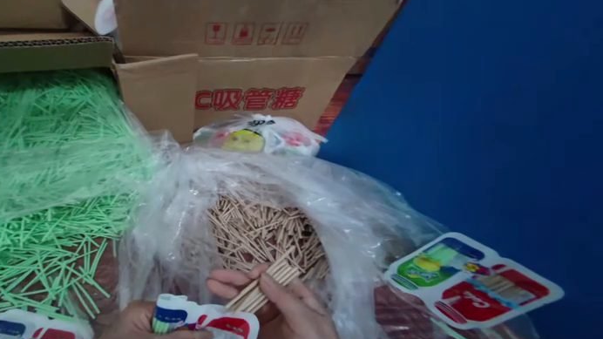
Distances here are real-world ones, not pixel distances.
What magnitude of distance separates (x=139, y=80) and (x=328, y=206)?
1.260 feet

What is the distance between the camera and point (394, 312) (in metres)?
0.465

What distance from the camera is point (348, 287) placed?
1.379 feet

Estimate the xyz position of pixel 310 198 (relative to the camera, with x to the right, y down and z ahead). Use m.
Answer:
(0.011, 0.058, 0.458)

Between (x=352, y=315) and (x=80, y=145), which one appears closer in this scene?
(x=80, y=145)

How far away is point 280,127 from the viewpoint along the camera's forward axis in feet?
2.058

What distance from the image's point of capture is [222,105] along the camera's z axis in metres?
0.613

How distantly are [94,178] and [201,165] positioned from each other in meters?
0.171

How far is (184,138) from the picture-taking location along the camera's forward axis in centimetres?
52.5

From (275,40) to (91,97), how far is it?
0.359 meters

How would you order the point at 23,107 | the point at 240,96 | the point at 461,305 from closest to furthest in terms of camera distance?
the point at 23,107 < the point at 461,305 < the point at 240,96

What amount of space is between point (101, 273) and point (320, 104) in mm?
706

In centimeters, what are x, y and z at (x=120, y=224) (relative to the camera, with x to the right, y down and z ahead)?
(-29.1, 12.6, 39.0)

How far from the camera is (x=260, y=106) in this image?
0.668 m

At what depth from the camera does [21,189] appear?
0.888ft

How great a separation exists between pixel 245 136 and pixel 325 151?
18.1 centimetres

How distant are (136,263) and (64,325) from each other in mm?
133

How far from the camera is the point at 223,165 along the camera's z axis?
45.6cm

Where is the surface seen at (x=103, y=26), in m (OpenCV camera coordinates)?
(-0.319, -0.332, 0.390)

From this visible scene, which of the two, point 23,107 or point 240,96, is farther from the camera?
point 240,96

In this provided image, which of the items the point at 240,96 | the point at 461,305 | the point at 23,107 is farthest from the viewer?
the point at 240,96

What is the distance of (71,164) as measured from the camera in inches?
12.43

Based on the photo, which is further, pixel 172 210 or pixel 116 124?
pixel 116 124
